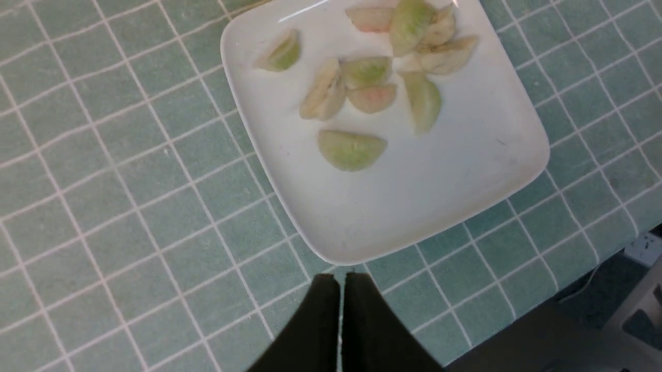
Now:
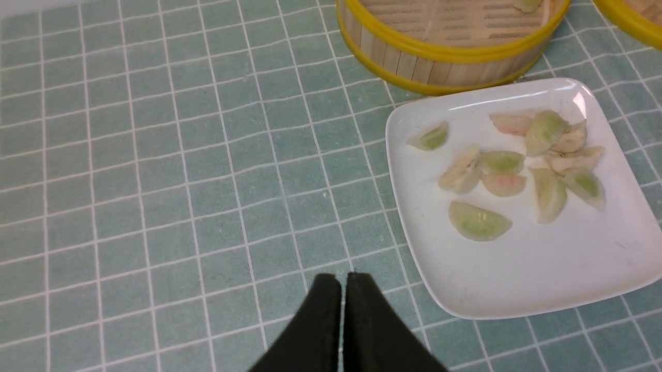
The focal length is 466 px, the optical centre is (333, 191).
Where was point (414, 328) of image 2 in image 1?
[300, 284]
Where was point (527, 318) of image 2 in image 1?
[416, 244]
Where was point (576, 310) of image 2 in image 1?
[463, 223]
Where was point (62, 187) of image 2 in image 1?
out of view
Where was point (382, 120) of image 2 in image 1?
[216, 39]
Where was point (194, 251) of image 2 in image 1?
[14, 260]
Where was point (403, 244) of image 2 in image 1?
[272, 193]
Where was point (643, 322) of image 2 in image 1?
[526, 218]
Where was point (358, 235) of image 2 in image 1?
[219, 193]
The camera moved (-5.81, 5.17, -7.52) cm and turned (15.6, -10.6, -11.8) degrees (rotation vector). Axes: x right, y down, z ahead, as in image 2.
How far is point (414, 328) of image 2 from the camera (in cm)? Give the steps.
Match in image 1: (300, 284)
Lens distortion: small
Corrected for the turn = (300, 284) rotated by (-15.6, 10.6, 11.8) degrees = (353, 426)
Parallax in y = 426 − 328 = 98 px
Pixels from centre = 426 − 191 = 235 px
Depth = (focal length × move down − pixels from centre × move ahead) / parallax = (466 × 5.17 − 235 × (-7.52)) / 98 = (2409.22 − (-1767.2)) / 98 = 4176.42 / 98 = 42.6 cm
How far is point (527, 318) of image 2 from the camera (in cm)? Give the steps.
Match in image 1: (416, 244)
Lens distortion: small
Corrected for the turn = (416, 244) rotated by (-15.6, 10.6, 11.8) degrees = (491, 415)
Parallax in y = 415 − 318 = 97 px
Pixels from centre = 415 − 191 = 224 px
Depth = (focal length × move down − pixels from centre × move ahead) / parallax = (466 × 5.17 − 224 × (-7.52)) / 97 = (2409.22 − (-1684.48)) / 97 = 4093.7 / 97 = 42.2 cm
